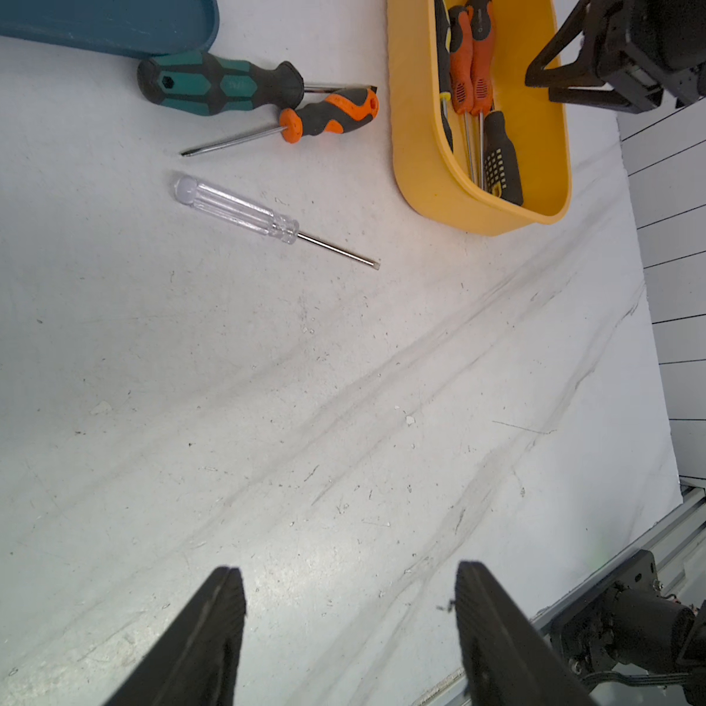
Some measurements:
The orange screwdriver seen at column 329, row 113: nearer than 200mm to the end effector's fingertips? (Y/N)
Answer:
N
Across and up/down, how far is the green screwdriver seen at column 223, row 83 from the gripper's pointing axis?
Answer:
65mm to the left, 115mm up
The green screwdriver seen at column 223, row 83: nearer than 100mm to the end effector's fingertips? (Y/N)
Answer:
N
